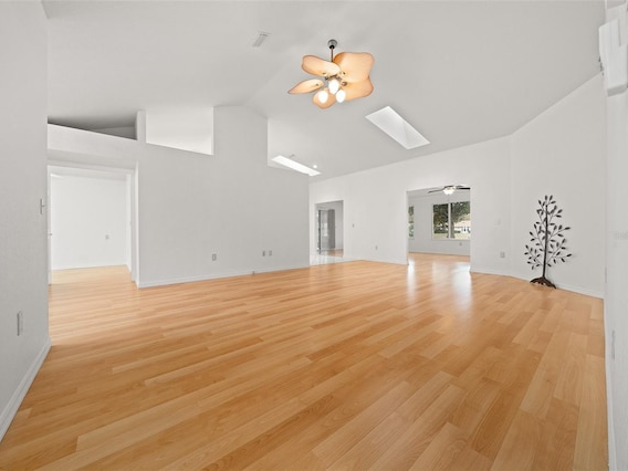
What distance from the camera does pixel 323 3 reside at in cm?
312

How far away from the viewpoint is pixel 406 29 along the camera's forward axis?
3.46 metres

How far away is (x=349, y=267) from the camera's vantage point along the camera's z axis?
687 cm

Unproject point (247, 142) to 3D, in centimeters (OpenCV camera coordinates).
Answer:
(-150, -207, 566)

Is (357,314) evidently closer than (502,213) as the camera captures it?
Yes

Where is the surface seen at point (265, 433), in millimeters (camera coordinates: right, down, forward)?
(-232, 934, 1208)

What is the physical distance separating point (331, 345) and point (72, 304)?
11.5 ft

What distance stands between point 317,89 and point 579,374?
12.7 ft

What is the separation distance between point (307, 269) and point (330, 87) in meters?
4.19

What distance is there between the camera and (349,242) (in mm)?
9049

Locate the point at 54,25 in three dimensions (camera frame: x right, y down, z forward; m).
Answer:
(-2.60, -2.10, 2.44)

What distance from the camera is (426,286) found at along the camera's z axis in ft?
14.6

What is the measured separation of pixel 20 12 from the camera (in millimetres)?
1471

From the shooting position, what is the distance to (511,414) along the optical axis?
4.63ft

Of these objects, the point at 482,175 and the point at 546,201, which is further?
the point at 482,175

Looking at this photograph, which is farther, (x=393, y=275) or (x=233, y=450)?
(x=393, y=275)

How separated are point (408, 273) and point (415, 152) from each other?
3251 millimetres

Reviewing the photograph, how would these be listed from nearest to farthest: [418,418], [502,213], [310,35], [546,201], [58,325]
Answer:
[418,418], [58,325], [310,35], [546,201], [502,213]

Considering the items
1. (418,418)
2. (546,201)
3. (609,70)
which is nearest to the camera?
(609,70)

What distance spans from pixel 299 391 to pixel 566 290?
492cm

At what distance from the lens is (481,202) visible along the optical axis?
6.06 m

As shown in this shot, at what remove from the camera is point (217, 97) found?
15.8ft

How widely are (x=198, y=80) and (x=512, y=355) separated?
17.0 ft
